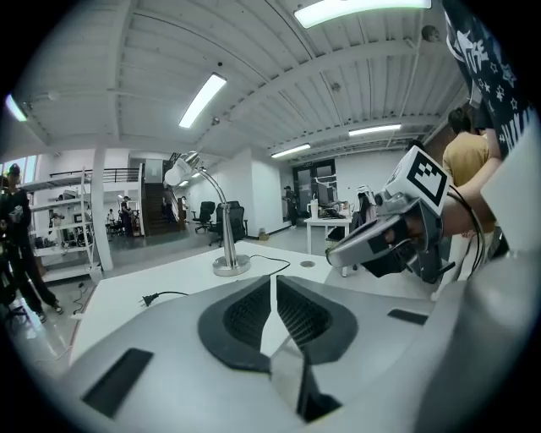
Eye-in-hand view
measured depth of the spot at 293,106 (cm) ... 204
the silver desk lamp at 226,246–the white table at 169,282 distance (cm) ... 25
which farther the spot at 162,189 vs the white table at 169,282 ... spot at 162,189
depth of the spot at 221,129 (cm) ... 233
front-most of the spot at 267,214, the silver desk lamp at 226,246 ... silver desk lamp at 226,246
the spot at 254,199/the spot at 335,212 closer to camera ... spot at 335,212
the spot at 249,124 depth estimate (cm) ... 259
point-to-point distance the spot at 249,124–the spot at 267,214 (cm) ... 259
